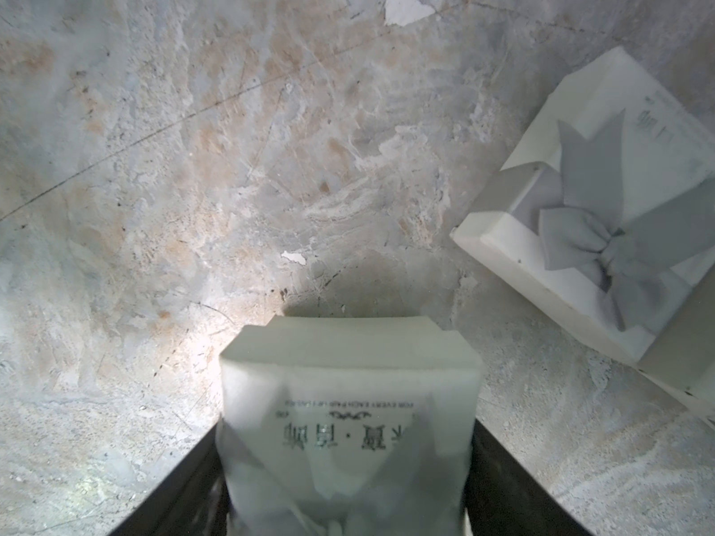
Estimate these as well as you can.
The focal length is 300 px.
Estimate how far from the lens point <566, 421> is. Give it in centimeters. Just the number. 16.3
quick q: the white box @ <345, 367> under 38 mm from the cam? No.
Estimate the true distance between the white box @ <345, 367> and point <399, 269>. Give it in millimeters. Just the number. 75
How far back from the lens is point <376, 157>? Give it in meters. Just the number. 0.140
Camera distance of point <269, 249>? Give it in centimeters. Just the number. 14.0
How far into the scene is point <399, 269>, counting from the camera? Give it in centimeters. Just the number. 14.7
